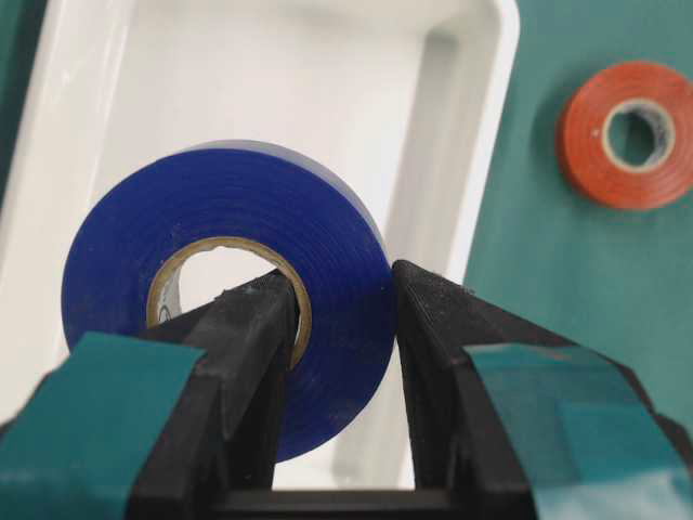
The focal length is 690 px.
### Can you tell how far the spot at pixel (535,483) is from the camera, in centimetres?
7.0 centimetres

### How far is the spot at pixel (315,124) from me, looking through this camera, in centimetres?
36.9 centimetres

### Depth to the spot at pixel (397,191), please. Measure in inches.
14.5 inches

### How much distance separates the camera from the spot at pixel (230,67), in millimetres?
369 millimetres

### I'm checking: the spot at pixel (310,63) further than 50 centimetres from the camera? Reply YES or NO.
NO

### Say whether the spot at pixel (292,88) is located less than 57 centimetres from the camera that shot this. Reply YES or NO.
YES

